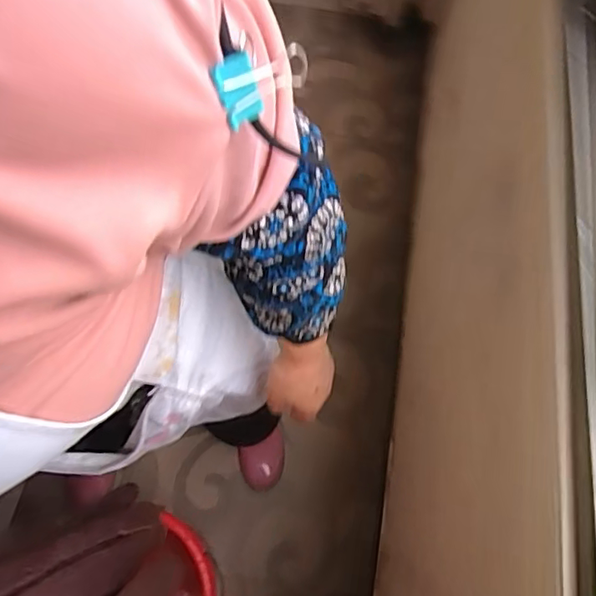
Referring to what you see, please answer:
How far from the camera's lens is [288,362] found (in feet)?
1.812

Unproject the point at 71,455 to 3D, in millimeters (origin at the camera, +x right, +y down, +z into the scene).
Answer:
(-217, 149, 540)

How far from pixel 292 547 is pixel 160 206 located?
1.134m

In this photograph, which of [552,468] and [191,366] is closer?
[191,366]

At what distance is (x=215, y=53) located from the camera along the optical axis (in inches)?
6.55

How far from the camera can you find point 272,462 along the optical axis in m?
1.231

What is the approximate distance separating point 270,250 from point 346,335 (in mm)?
1031

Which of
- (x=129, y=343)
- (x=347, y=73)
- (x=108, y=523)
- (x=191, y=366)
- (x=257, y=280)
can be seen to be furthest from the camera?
(x=347, y=73)

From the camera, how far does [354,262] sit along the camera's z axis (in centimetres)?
143.2

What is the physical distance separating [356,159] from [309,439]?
78.5 centimetres

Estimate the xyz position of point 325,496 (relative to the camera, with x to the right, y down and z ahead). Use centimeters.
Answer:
(6.6, 43.2, 120.9)

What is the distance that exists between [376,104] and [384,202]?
1.101 ft

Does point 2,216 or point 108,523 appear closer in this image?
point 2,216

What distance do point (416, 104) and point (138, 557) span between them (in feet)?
4.152

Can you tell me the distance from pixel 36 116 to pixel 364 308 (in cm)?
125.7

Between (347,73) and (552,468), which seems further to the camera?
(347,73)

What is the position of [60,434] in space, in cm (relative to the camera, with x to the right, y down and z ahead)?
(-12.9, 7.3, 30.4)

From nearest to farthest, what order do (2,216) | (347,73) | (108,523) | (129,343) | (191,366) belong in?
(2,216) < (129,343) < (191,366) < (108,523) < (347,73)

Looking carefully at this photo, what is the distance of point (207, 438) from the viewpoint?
1.268 metres

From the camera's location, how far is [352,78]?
1630 mm

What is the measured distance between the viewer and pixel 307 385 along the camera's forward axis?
1.896 ft

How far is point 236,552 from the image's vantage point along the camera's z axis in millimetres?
1181

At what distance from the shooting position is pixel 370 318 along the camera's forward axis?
1355 mm
